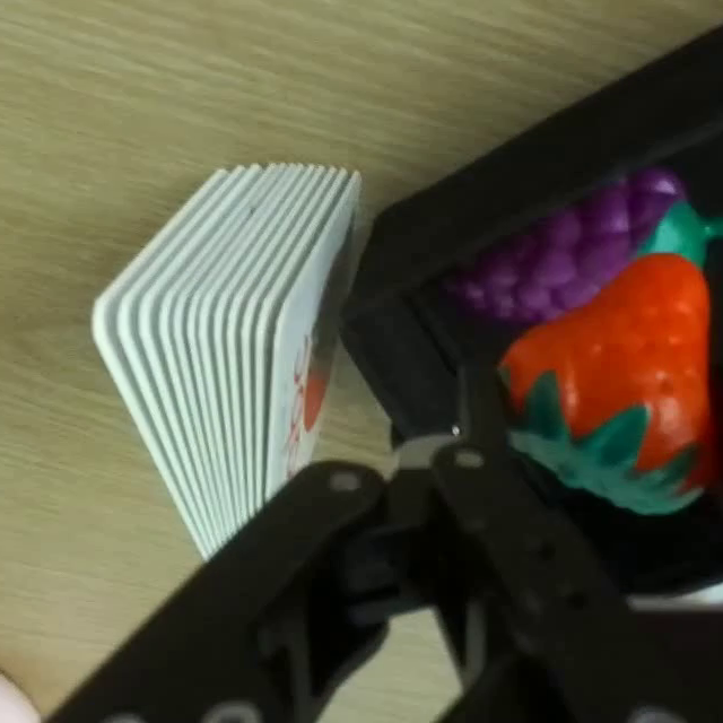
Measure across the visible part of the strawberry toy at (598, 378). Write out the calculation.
True span ≈ 3.6 cm
Edges: (507, 383), (708, 374)
Apparent span = √((708 − 507)² + (383 − 374)²) = 201 px
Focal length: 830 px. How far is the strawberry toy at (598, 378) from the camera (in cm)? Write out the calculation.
Distance = focal length × true span ÷ apparent span = 830 × 3.6 ÷ 201 = 14.9 cm
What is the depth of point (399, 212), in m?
0.258
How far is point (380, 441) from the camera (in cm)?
33.2
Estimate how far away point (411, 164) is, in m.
0.268
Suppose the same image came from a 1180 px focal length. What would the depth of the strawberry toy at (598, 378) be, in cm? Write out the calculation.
Distance = focal length × true span ÷ apparent span = 1180 × 3.6 ÷ 201 = 21.1 cm
